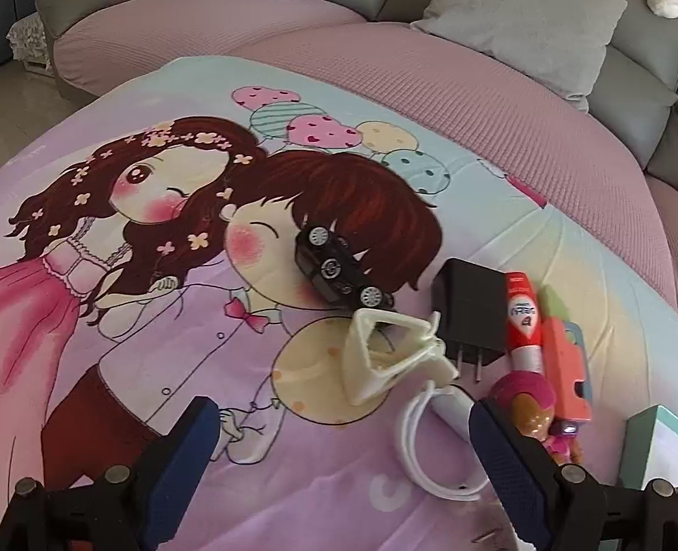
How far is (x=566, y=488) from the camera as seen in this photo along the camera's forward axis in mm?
59

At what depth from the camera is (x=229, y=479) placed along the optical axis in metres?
0.14

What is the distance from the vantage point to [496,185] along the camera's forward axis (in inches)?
11.81

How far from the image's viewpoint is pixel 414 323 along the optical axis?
149mm

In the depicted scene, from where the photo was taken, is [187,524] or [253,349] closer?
[187,524]

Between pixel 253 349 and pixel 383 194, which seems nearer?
pixel 253 349

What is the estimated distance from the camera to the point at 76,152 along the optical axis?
0.24m

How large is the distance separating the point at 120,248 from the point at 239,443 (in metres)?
0.14

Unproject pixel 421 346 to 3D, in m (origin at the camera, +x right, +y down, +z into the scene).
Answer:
(0.035, 0.030, 0.148)

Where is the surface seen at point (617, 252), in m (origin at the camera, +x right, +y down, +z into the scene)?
(0.324, -0.036, 0.320)

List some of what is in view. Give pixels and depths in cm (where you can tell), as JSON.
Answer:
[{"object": "black toy car", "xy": [340, 269], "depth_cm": 18.3}, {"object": "orange-blue toy", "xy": [565, 371], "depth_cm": 17.8}, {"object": "cream plastic clip", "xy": [390, 356]}, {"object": "black charger", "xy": [465, 313], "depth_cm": 18.2}, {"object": "white band", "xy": [408, 442]}, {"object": "red-white tube", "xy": [523, 322], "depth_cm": 19.5}]

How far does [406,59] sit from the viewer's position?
1.563ft

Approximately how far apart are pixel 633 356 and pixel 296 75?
45.5 cm

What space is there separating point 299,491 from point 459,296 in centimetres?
13.0

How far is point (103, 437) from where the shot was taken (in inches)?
5.26

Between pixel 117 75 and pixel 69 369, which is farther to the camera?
pixel 117 75

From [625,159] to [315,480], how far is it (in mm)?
770

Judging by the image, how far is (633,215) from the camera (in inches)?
14.63
